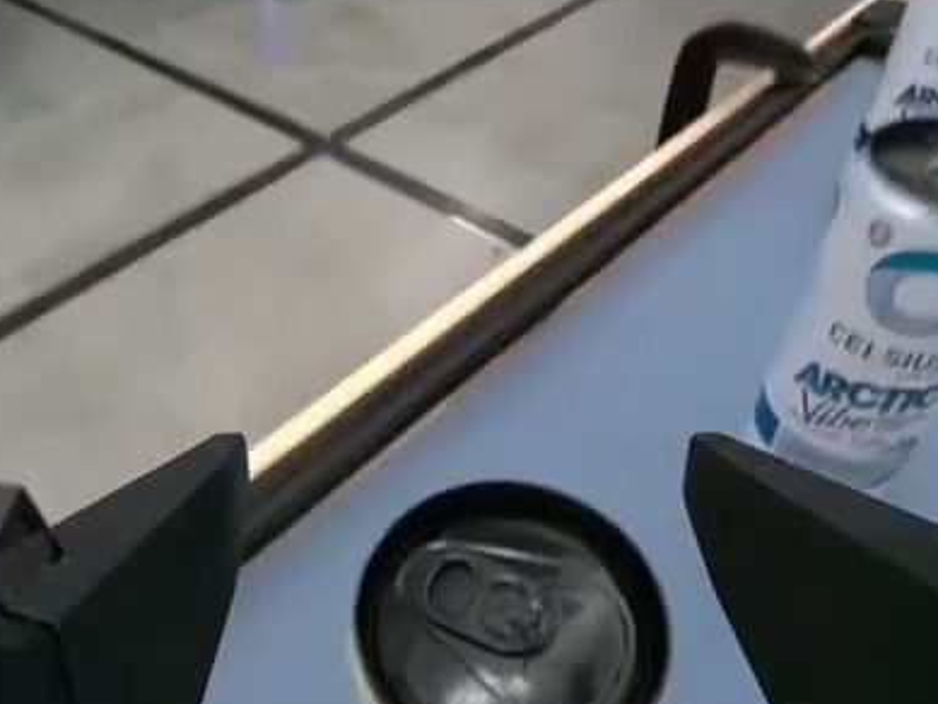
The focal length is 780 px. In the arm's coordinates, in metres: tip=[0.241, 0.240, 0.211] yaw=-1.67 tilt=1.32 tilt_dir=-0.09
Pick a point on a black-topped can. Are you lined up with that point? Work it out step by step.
Black-topped can: pixel (509, 625)
Spot straight below the gripper: (468, 659)
Gap right in the image ≈ 0.007 m
Gap up in the image ≈ 0.006 m
Image right, in the arm's axes = (cos(yaw), sin(yaw)) = (cos(-1.67), sin(-1.67)) = (-0.099, -0.995)
Image up, in the arm's axes = (-sin(yaw), cos(yaw)) = (0.995, -0.099)
Move = gap right × image right + gap up × image up = 0.007 × (-0.099, -0.995) + 0.006 × (0.995, -0.099) = (0.005, -0.008) m
Goal = tip + move = (0.241, 0.240) + (0.005, -0.008) = (0.246, 0.232) m
Length of the move = √(0.005² + (-0.008)²) = 0.009 m
Lined up (within 0.02 m)? 0.009 < 0.02, so yes
